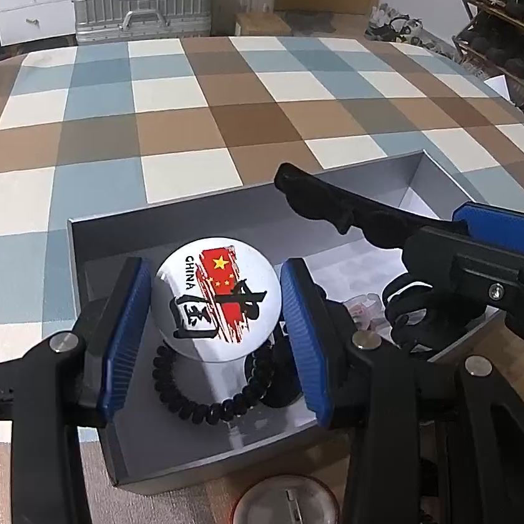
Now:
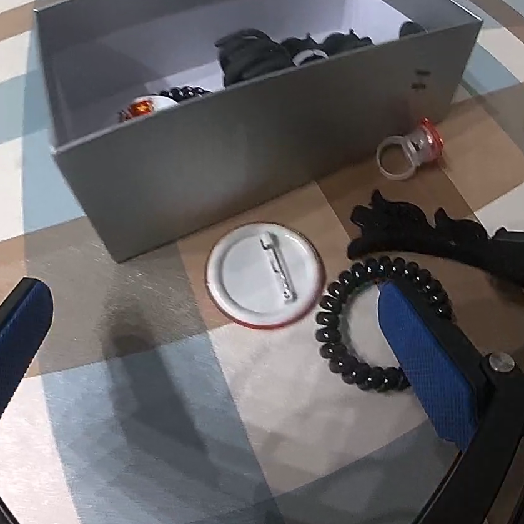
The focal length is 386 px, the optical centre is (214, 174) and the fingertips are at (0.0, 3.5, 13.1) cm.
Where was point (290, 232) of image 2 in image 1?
[315, 484]
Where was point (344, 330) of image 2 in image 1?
out of view
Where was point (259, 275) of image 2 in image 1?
[281, 523]
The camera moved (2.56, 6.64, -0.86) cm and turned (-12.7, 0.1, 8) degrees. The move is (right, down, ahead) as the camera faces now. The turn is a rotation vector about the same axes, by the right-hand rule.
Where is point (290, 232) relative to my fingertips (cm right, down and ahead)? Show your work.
Match in image 1: (315, 484)
Lens distortion: too large to triangulate
Depth ≈ 14.3 cm
Right of the camera = (x - centre x) × depth / focal length = (290 - 214) × 14.3 / 386 = 2.8 cm
Down from the camera = (y - centre y) × depth / focal length = (232 - 174) × 14.3 / 386 = 2.1 cm
From the fingertips = (right, down, depth) - fingertips = (2.8, 2.1, 14.3) - (0.0, 3.5, 13.1) = (2.8, -1.4, 1.2) cm
Between the fingers? no
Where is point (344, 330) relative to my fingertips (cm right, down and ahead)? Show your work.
Match in image 1: out of view, so can't triangulate
Depth ≈ 12.1 cm
Right of the camera ≈ 4.5 cm
Down from the camera ≈ 5.4 cm
From the fingertips = (right, down, depth) - fingertips = (4.5, 5.4, 12.1) - (0.0, 3.5, 13.1) = (4.5, 1.9, -1.0) cm
Between the fingers? maybe
